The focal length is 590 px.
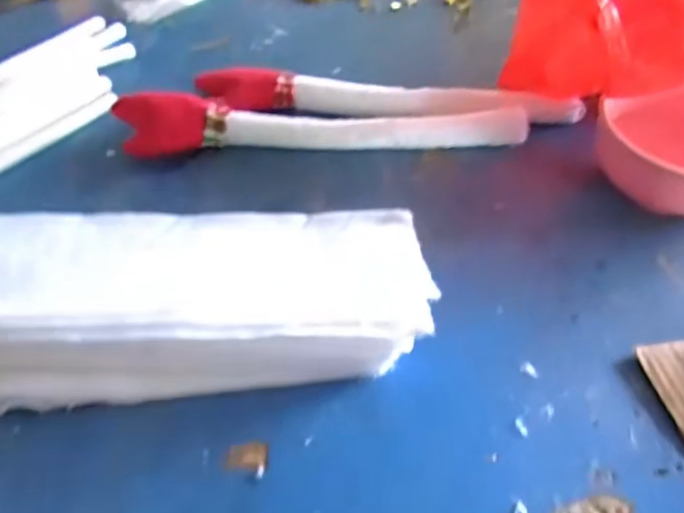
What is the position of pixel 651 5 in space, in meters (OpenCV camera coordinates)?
(0.229, -0.186, 0.440)

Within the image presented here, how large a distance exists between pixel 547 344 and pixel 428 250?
119mm

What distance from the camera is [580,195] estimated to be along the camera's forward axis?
545mm

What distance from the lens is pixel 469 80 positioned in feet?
2.323

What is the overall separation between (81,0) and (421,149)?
0.516 meters

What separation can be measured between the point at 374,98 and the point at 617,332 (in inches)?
12.32

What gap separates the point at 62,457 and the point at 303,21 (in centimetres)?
57.1

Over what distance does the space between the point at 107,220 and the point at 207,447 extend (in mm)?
179

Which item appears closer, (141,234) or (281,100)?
(141,234)

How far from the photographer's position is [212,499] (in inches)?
14.21

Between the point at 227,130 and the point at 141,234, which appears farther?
the point at 227,130

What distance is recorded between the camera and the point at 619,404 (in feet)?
1.345

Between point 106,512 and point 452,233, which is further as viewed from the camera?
point 452,233

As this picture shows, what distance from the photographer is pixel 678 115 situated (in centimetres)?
57.5

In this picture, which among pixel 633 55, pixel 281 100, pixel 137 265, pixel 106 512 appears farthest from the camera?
pixel 281 100

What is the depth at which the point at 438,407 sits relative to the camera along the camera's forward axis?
1.324ft

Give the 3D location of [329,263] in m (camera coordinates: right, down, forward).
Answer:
(-0.009, 0.005, 0.418)

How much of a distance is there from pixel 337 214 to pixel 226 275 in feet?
0.324

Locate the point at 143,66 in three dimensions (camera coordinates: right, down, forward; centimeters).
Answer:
(-22.2, -21.3, 65.2)

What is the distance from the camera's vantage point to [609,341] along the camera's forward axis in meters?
0.443

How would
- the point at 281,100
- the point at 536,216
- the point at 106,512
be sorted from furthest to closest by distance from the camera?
the point at 281,100, the point at 536,216, the point at 106,512

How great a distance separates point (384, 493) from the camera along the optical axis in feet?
1.204

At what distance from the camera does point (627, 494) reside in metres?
0.369
